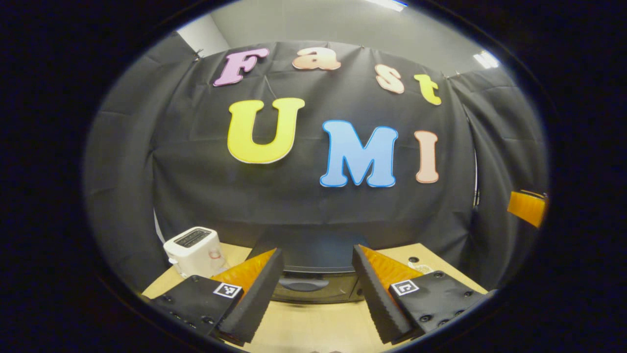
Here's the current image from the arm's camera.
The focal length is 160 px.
- Tell me the distance from the viewpoint to the spot at pixel column 229, row 92.
- ~582 millimetres
- I'd like the distance from the camera to the spot at pixel column 284, row 236.
- ~495 millimetres
- Estimate the camera's range to the spot at pixel column 239, row 225.
- ~654 millimetres
- At what distance from the camera does the spot at pixel column 301, row 135 appear?
- ~637 millimetres
- Please report the distance between the lens and the spot at pixel column 234, row 97.
- ~590 millimetres
- From this vantage point, how far off is the spot at pixel column 360, row 187?
- ~667 millimetres
